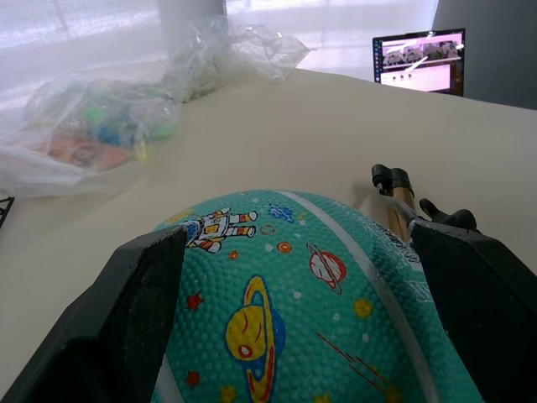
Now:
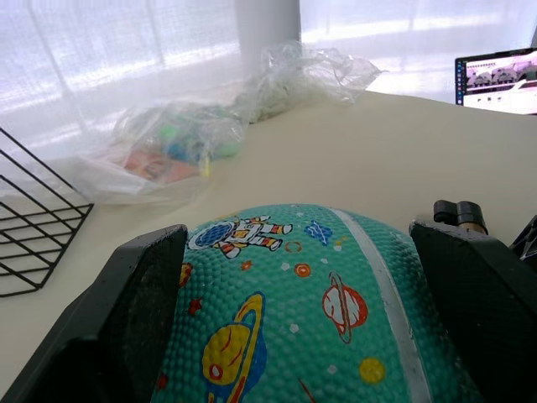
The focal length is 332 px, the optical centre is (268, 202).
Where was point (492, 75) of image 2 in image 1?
[403, 54]
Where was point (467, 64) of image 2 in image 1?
[383, 43]
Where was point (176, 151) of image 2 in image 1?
[106, 134]
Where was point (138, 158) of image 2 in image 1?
[61, 143]
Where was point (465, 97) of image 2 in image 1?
[382, 75]
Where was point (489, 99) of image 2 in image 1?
[402, 77]
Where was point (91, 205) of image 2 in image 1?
[12, 199]
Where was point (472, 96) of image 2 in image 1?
[388, 74]
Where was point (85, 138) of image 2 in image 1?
out of view
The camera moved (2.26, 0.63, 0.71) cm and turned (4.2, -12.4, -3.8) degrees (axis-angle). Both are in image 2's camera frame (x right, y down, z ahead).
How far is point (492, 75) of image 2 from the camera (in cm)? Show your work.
In image 1: (403, 54)
Lens distortion: small
With the camera's turn undone = (403, 54) rotated by (-4.2, 12.4, 3.8) degrees = (501, 79)
Disparity in x = 501 - 492 = 9 px, too small to triangulate
Depth by eye ≈ 97.3 cm
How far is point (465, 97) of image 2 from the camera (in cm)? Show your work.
In image 1: (382, 75)
Lens distortion: small
With the camera's turn undone = (382, 75) rotated by (-4.2, 12.4, 3.8) degrees = (474, 101)
Disparity in x = 474 - 465 = 9 px, too small to triangulate
Depth by eye ≈ 101.6 cm
